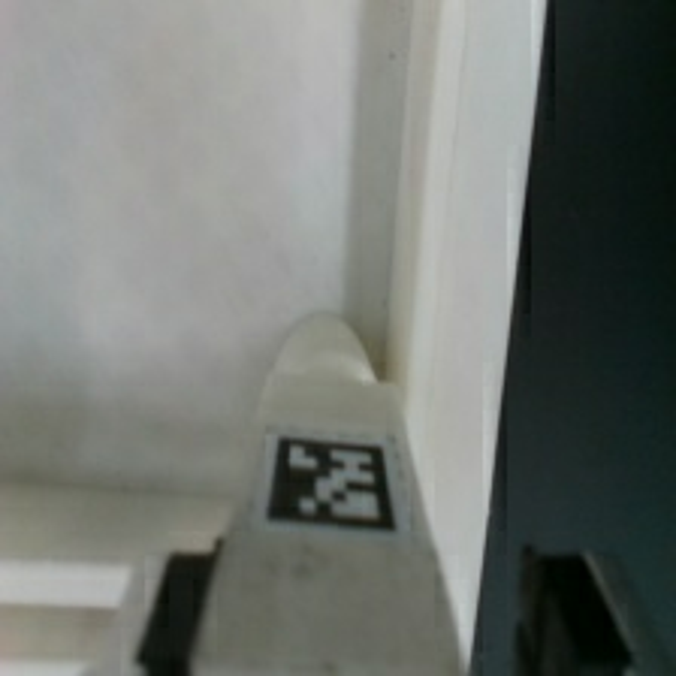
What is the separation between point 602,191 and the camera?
0.532 feet

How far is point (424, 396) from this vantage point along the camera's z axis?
128 mm

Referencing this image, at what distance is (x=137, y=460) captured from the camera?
5.78 inches

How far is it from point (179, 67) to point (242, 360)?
5.1 cm

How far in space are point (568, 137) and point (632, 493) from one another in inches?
3.24

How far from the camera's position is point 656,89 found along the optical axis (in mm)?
161

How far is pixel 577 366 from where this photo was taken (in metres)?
0.170

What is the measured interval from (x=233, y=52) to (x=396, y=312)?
0.063m

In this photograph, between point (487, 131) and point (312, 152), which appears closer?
point (487, 131)

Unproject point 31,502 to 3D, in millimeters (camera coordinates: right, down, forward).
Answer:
(-89, 27, 137)

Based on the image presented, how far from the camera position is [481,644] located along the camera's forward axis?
178mm

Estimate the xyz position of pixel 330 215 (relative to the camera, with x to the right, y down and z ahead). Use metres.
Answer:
(-0.004, -0.020, 0.146)

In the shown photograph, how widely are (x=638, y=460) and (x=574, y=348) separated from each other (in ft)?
0.129

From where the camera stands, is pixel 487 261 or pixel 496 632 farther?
pixel 496 632

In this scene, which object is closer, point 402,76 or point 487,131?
point 487,131

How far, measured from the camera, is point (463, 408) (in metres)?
0.131

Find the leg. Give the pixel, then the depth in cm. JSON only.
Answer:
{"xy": [333, 454], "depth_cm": 8.2}

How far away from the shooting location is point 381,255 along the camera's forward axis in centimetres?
15.0
